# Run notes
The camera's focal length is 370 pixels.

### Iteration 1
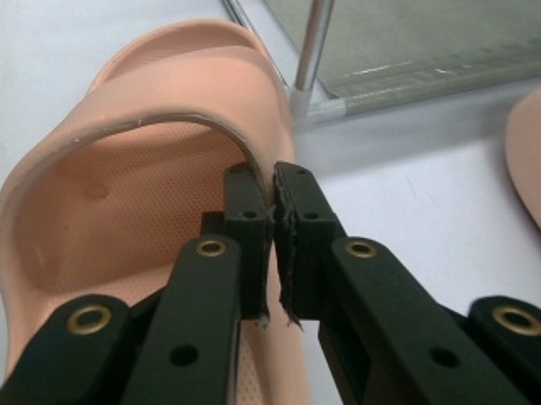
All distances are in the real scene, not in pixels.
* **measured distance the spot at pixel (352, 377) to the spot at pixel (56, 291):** 11 cm
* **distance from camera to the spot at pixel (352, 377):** 7 cm
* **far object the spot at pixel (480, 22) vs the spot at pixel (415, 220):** the spot at pixel (480, 22)

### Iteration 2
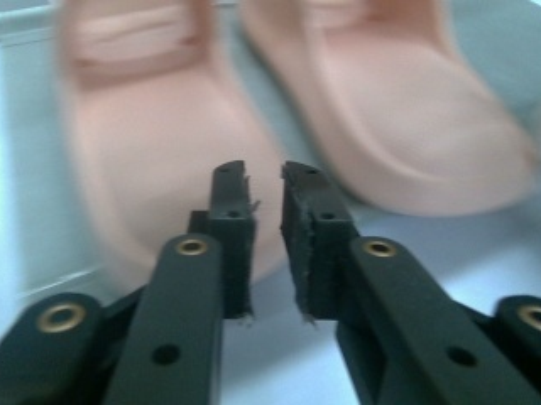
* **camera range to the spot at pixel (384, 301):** 6 cm
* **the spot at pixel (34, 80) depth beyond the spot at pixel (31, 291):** 8 cm

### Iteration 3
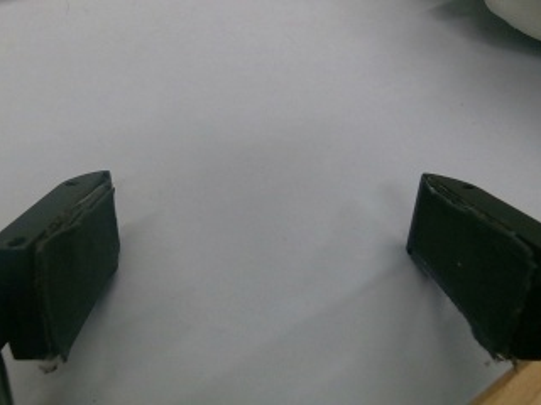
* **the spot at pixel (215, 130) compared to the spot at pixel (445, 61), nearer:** the spot at pixel (215, 130)
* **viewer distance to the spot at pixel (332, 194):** 12 cm

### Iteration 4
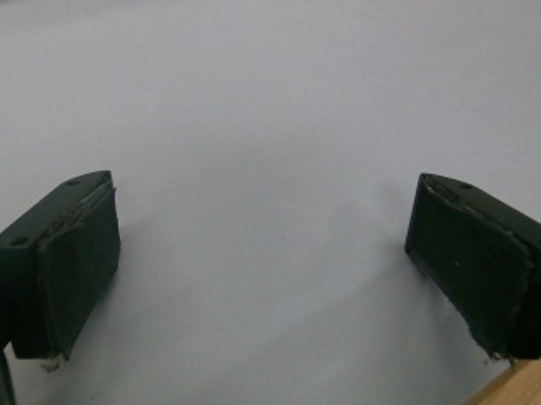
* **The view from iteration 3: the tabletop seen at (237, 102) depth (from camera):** 14 cm
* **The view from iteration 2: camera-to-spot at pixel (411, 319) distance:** 6 cm
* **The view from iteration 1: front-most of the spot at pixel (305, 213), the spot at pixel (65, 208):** the spot at pixel (305, 213)
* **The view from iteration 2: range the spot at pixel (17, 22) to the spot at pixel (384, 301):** 32 cm
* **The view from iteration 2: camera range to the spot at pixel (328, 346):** 14 cm
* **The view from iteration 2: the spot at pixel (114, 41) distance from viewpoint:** 22 cm
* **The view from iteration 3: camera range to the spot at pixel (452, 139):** 14 cm
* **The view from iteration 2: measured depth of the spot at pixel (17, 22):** 25 cm
